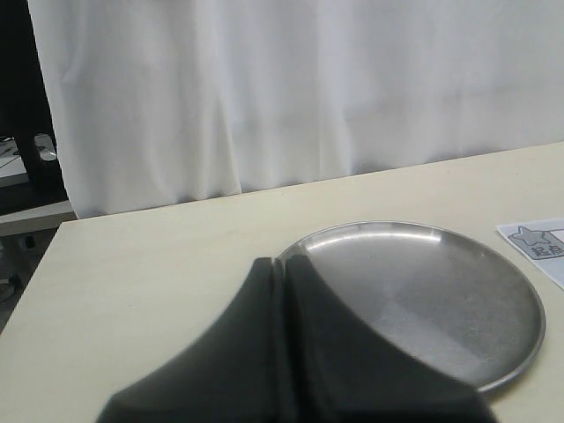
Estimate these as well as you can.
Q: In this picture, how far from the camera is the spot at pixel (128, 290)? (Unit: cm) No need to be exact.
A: 49 centimeters
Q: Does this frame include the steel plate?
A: Yes
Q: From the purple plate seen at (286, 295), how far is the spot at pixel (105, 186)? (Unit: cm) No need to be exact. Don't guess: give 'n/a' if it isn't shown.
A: n/a
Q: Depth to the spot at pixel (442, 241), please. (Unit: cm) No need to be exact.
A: 50 centimeters
